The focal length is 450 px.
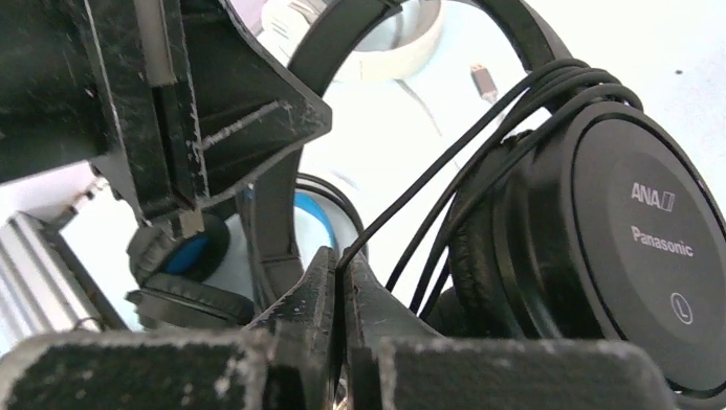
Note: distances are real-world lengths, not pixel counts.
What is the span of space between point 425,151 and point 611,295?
38.7 centimetres

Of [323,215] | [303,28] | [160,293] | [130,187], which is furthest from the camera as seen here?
[303,28]

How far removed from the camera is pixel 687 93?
446 mm

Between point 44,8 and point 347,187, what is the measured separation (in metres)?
0.39

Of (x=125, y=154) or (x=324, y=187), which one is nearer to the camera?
(x=125, y=154)

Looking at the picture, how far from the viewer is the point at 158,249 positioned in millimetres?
388

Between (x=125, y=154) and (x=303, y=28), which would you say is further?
(x=303, y=28)

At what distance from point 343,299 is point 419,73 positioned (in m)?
0.46

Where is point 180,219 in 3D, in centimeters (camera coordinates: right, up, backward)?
(-5.3, -0.4, -12.9)

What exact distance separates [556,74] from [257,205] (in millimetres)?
130

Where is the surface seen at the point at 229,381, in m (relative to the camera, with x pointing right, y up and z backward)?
(-0.010, -0.013, -0.032)

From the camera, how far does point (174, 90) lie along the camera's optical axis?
122mm

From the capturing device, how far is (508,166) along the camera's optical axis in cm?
11.8

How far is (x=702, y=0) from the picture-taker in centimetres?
48.2

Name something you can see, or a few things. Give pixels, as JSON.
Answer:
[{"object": "earcup", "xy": [642, 255]}]

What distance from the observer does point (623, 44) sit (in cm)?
48.2

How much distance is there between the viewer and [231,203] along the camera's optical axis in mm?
451

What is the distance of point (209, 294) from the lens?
0.37 m
